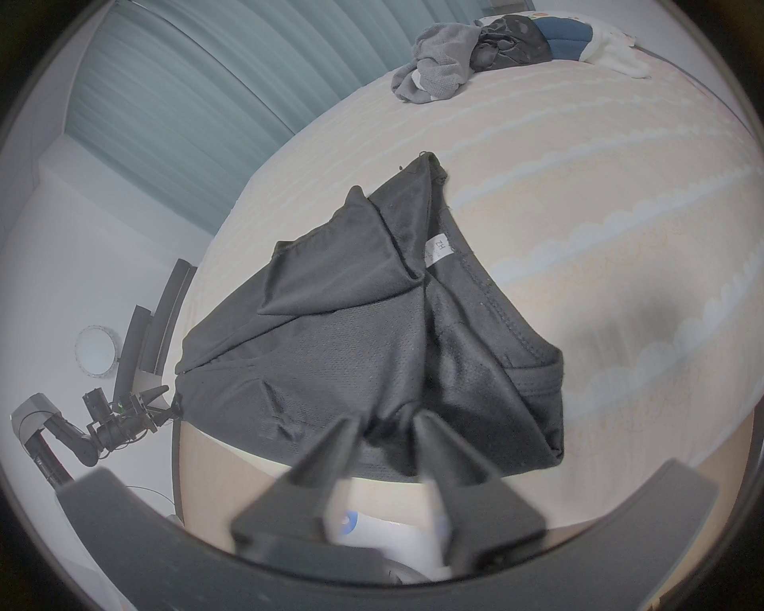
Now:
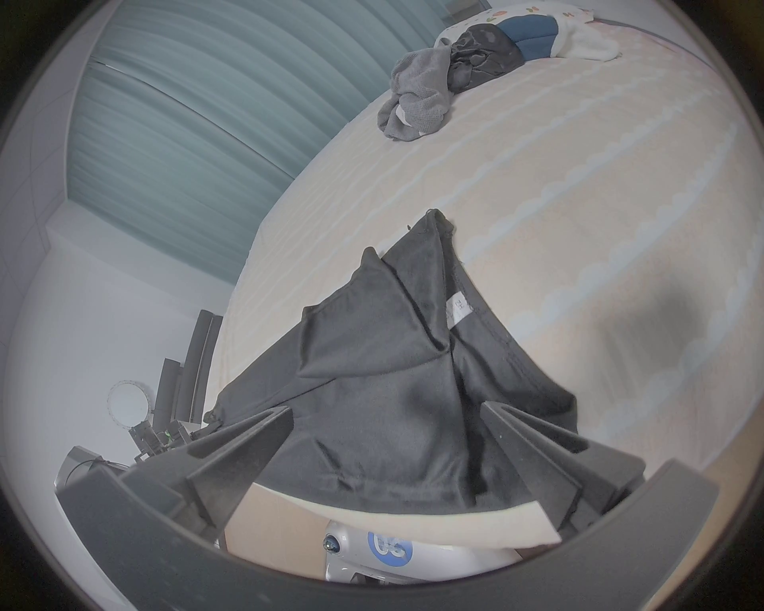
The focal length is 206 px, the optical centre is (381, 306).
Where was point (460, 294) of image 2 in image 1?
[442, 235]
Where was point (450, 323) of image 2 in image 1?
[428, 262]
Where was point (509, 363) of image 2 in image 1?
[487, 307]
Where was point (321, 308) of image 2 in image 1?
[295, 244]
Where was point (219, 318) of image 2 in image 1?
[194, 268]
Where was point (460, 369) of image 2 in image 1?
[432, 305]
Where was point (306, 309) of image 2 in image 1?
[279, 244]
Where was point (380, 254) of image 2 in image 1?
[366, 194]
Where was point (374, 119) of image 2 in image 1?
[389, 82]
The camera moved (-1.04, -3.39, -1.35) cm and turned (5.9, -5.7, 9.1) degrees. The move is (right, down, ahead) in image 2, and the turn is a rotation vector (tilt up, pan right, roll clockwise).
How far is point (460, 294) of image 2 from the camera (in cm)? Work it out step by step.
In image 1: (442, 235)
Lens distortion: small
With the camera's turn undone = (442, 235) rotated by (-5.9, 5.7, -9.1) degrees = (452, 246)
Disparity in y = 246 − 294 = -48 px
Pixels from centre = 246 − 306 = -60 px
Depth = (focal length × move down − pixels from centre × move ahead) / disparity = (206 × (-3.39) − (-60) × (-1.35)) / (-48) = (-698.34 − 81) / (-48) = -779.34 / (-48) = 16.2 cm
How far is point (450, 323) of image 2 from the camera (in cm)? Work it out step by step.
In image 1: (428, 262)
Lens distortion: small
With the camera's turn undone = (428, 262) rotated by (-5.9, 5.7, -9.1) degrees = (443, 274)
Disparity in y = 274 − 323 = -49 px
Pixels from centre = 274 − 306 = -32 px
Depth = (focal length × move down − pixels from centre × move ahead) / disparity = (206 × (-3.39) − (-32) × (-1.35)) / (-49) = (-698.34 − 43.2) / (-49) = -741.54 / (-49) = 15.1 cm
